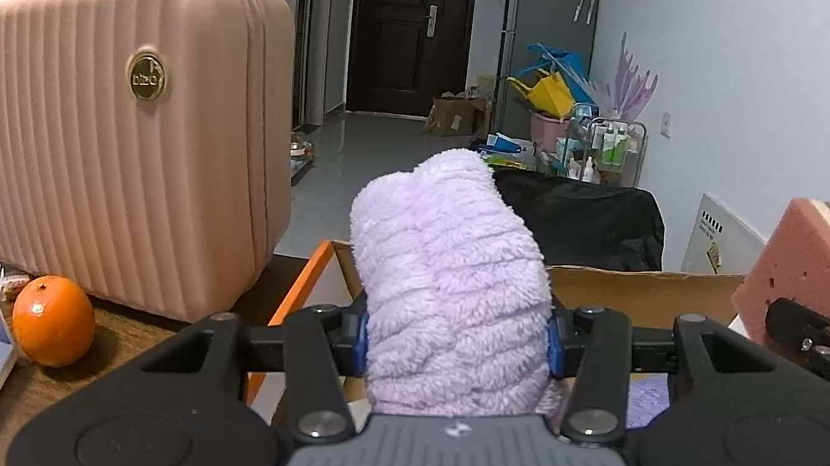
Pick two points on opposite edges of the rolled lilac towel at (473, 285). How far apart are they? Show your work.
True span ~ 4.6 cm
Edges: (367, 295), (548, 278)
Span in the image = sqrt((548 - 367)**2 + (295 - 278)**2) = 182 px
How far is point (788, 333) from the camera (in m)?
0.15
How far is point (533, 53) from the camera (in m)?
2.65
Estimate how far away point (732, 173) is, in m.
1.13
